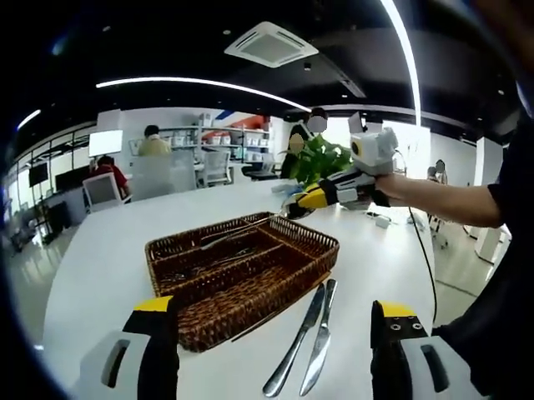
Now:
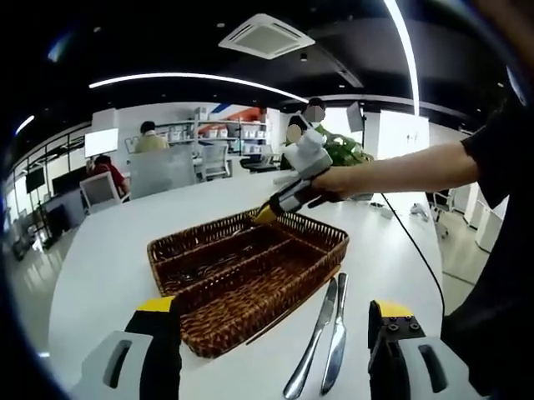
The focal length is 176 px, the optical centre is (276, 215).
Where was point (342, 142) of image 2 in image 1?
[340, 152]
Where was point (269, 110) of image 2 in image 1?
[272, 118]
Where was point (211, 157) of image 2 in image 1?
[213, 163]
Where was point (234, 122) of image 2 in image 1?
[238, 129]
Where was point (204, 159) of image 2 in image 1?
[206, 165]
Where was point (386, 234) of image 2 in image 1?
[381, 243]
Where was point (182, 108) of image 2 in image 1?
[186, 113]
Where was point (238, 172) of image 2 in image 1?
[239, 179]
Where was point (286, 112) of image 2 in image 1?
[289, 120]
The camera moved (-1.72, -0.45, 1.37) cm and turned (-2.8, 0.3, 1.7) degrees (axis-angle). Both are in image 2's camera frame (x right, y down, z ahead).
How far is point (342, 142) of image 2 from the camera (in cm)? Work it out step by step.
Same point in image 1: (340, 152)
Lens distortion: too large to triangulate
Depth ≈ 63.1 cm
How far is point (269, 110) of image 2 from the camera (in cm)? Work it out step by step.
Same point in image 1: (272, 118)
Lens distortion: too large to triangulate
Depth ≈ 491.4 cm
